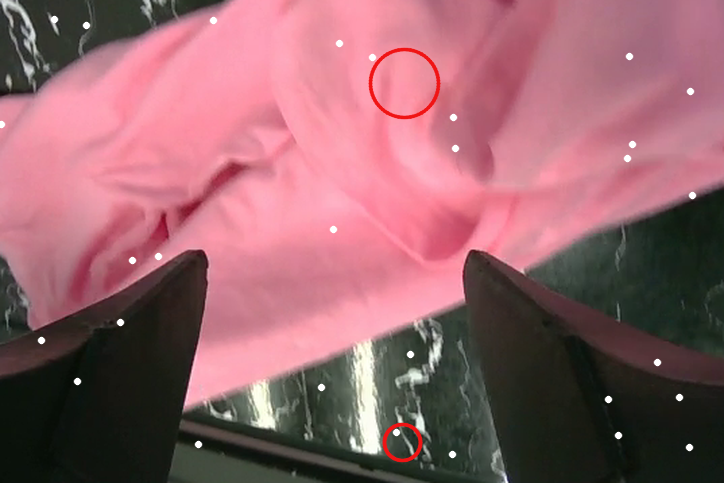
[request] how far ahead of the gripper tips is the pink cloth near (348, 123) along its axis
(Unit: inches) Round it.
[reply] I'd say 4 inches.
